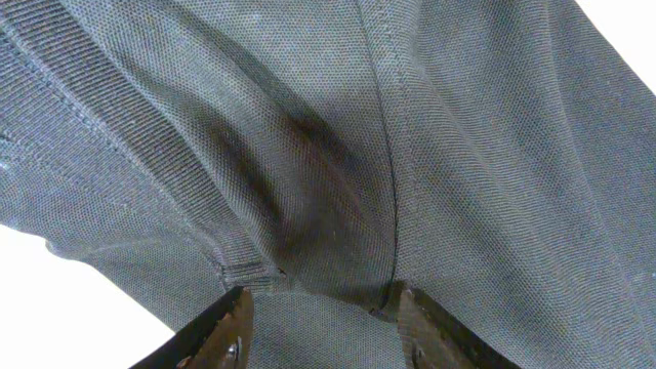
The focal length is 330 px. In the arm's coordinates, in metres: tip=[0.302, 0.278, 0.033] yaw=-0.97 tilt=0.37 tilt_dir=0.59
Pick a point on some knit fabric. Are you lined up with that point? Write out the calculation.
Knit fabric: at (338, 122)
Going straight down, the gripper lands at: (324, 280)
Gap right in the image: about 0.004 m
Gap up in the image: about 0.053 m
Image right, in the arm's axes = (cos(yaw), sin(yaw)) = (cos(-0.97), sin(-0.97)) = (0.565, -0.825)
Image up, in the arm's axes = (-sin(yaw), cos(yaw)) = (0.825, 0.565)
Move = gap right * image right + gap up * image up = 0.004 * (0.565, -0.825) + 0.053 * (0.825, 0.565) = (0.046, 0.027) m
Target = tip + move = (0.302, 0.278) + (0.046, 0.027) = (0.348, 0.305) m
Length of the move = sqrt(0.046^2 + 0.027^2) = 0.053 m
Lined up (within 0.02 m)? 0.053 >= 0.02, so no
